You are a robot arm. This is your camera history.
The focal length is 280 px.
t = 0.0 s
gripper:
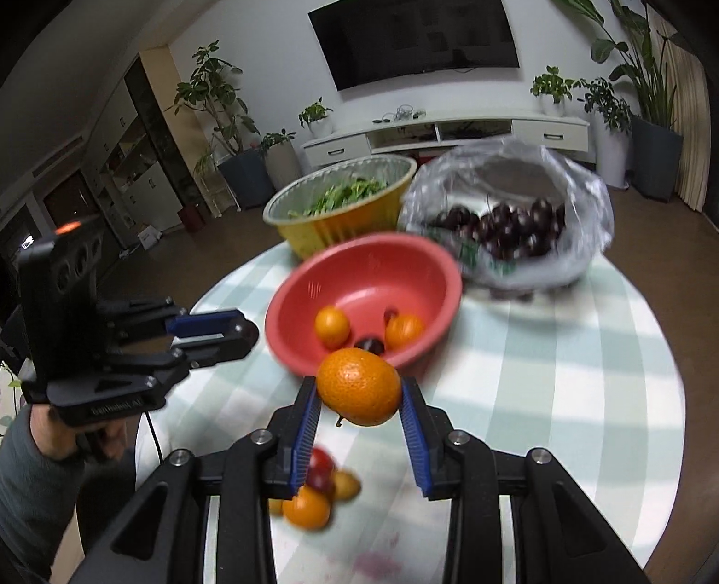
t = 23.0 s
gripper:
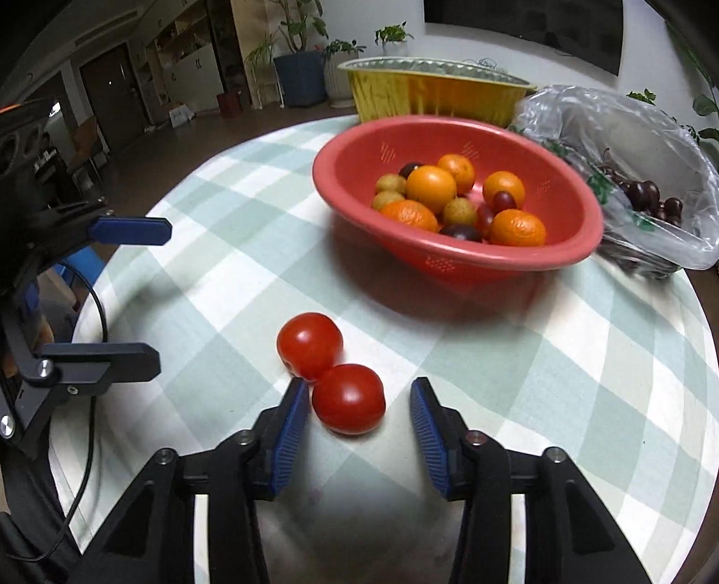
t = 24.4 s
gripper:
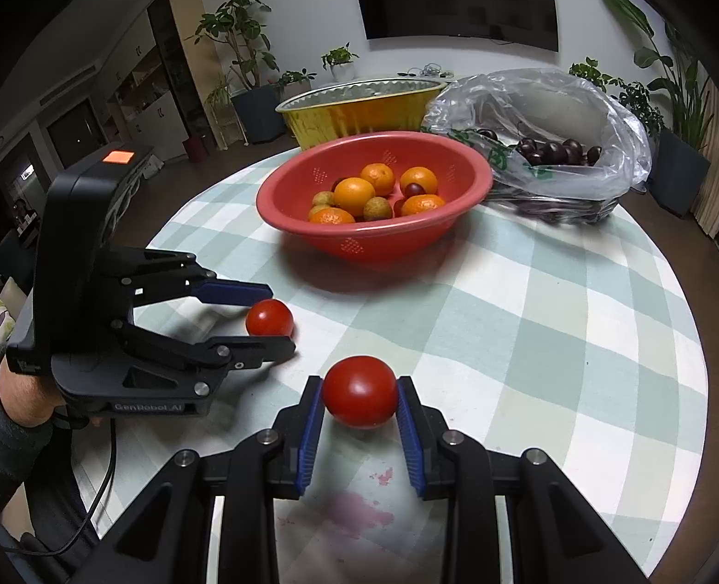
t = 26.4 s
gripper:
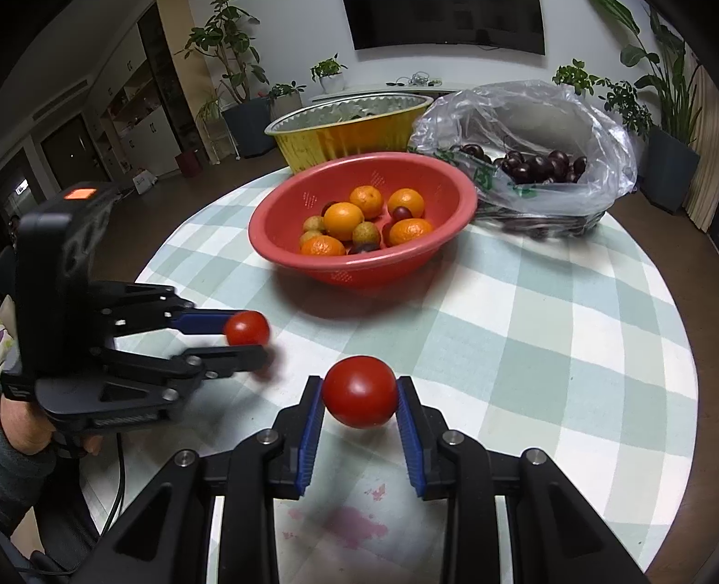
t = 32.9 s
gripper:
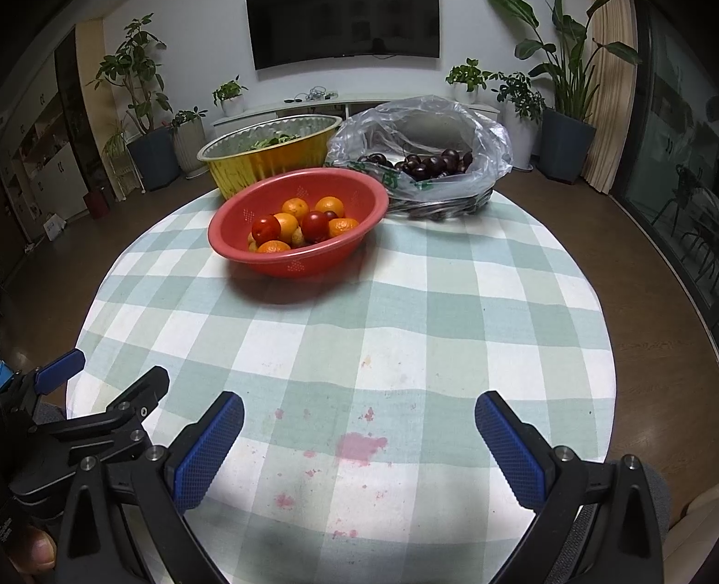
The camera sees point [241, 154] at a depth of 12.3 inches.
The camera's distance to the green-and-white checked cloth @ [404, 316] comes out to 9.6 inches.
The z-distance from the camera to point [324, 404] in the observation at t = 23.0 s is 4.2 inches.
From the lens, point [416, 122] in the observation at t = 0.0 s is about 61.1 inches away.
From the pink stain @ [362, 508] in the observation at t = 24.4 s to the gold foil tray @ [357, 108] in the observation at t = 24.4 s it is 13.6 inches.
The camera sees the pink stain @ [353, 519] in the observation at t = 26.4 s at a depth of 4.5 inches.
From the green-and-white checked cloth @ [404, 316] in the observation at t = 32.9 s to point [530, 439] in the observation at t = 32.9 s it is 7.0 inches.
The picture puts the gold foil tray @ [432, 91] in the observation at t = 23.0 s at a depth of 8.2 inches.
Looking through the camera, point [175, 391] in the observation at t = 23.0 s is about 5.3 inches away.
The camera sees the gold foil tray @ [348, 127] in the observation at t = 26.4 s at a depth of 10.9 inches.
